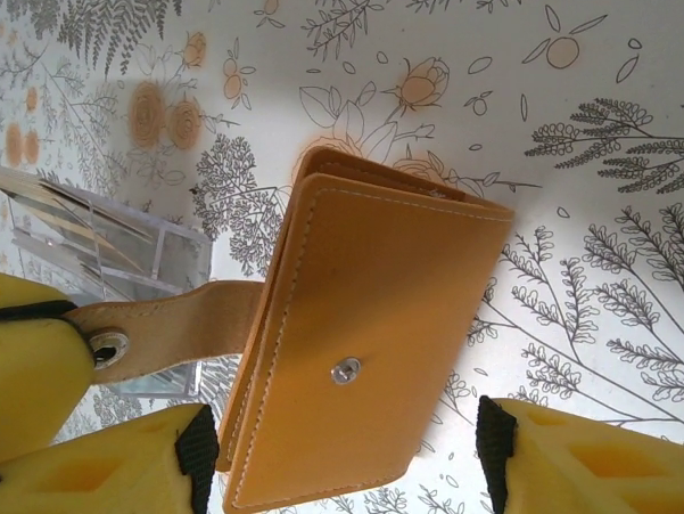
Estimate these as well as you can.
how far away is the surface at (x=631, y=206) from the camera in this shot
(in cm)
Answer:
~12.7 cm.
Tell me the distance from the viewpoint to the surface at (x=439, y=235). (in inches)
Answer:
~4.8 in.
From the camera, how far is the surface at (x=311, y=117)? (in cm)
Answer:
~19.3 cm.
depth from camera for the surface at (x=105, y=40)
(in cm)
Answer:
~29.0 cm.
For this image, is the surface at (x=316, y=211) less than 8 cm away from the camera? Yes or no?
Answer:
No.
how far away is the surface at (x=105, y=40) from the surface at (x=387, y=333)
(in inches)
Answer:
~11.3 in.
